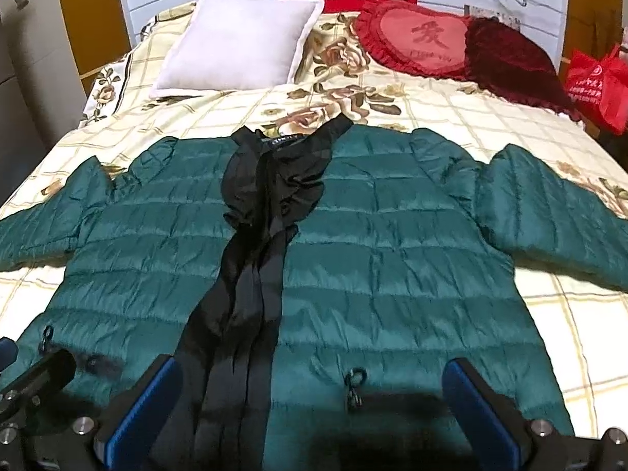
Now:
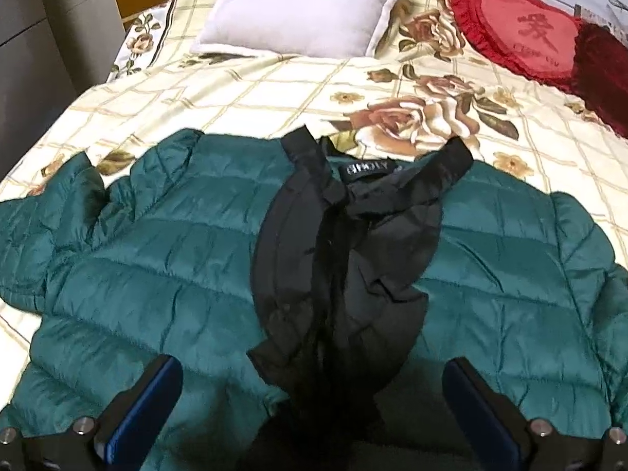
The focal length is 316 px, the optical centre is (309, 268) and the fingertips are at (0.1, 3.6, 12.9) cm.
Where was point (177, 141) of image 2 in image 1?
[163, 143]
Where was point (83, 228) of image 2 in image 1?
[107, 191]
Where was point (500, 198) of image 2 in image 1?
[368, 136]
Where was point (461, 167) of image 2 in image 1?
[343, 127]
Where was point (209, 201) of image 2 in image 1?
[189, 170]
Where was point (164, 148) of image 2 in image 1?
[155, 148]
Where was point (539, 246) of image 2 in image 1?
[398, 154]
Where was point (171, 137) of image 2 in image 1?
[157, 142]
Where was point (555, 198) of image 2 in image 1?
[414, 131]
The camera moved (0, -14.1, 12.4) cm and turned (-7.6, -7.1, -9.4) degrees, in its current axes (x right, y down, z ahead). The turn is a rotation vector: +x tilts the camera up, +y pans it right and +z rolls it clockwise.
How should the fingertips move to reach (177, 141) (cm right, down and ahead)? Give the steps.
Same point in image 1: (163, 143)
Lens distortion: too large to triangulate
Depth by eye: about 27.2 cm
Right of the camera: about -12.9 cm
Down from the camera: about -12.5 cm
From the fingertips = (right, down, depth) - fingertips = (-12.9, -12.5, 27.2) - (0.1, 3.6, 12.9) = (-13.0, -16.1, 14.3) cm
Between the fingers? no
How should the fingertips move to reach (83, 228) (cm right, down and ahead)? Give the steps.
Same point in image 1: (107, 191)
Lens distortion: too large to triangulate
Depth by eye: about 21.0 cm
Right of the camera: about -18.7 cm
Down from the camera: about -3.4 cm
From the fingertips = (right, down, depth) - fingertips = (-18.7, -3.4, 21.0) - (0.1, 3.6, 12.9) = (-18.8, -7.0, 8.1) cm
Between the fingers? no
